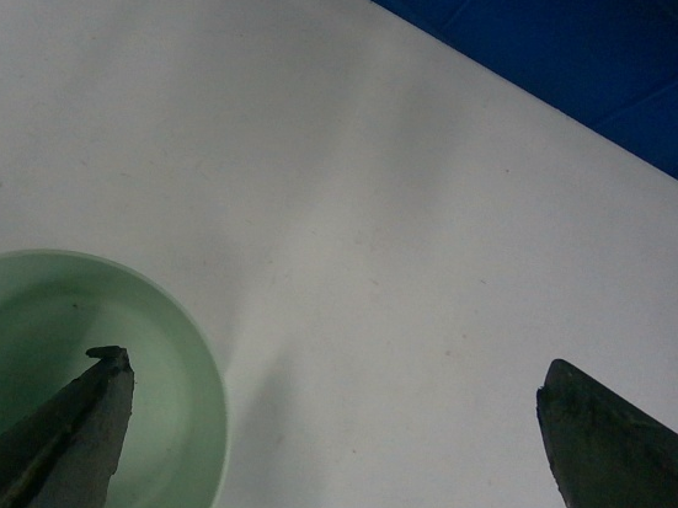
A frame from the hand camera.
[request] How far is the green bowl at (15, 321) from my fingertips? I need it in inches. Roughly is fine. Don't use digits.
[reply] Six inches
